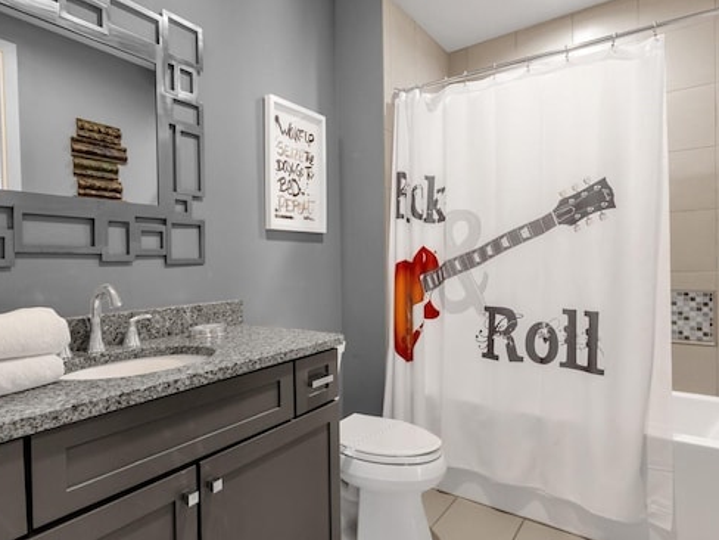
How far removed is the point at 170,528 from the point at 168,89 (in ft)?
4.43

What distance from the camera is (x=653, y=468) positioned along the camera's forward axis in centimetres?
170

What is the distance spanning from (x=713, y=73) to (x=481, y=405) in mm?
1966

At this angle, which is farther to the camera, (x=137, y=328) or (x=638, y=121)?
(x=638, y=121)

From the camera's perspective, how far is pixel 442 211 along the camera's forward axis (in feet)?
6.89

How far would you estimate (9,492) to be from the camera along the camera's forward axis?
664 millimetres

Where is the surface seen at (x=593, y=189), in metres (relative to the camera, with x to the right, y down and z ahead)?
(0.93, -0.32, 1.80)

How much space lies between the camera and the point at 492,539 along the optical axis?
1.83 meters

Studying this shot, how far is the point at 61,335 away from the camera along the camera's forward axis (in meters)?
0.87

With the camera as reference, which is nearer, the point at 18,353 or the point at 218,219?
the point at 18,353

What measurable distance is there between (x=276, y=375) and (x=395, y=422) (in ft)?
2.95

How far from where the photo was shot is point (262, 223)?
6.18 feet

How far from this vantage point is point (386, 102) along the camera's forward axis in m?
2.20

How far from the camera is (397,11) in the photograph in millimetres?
2323

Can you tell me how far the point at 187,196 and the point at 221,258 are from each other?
282mm

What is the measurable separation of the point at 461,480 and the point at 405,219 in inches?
50.8

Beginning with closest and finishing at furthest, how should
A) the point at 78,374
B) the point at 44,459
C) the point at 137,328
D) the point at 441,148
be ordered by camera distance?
1. the point at 44,459
2. the point at 78,374
3. the point at 137,328
4. the point at 441,148

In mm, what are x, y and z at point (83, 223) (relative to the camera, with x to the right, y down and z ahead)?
(-839, -141, 1263)

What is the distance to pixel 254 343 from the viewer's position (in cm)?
130

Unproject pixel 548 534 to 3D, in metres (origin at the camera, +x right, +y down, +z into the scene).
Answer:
(0.78, 1.10, 1.88)

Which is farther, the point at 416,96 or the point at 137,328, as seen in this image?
the point at 416,96

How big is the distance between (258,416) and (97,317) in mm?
551

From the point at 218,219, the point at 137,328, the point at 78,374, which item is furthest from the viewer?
the point at 218,219
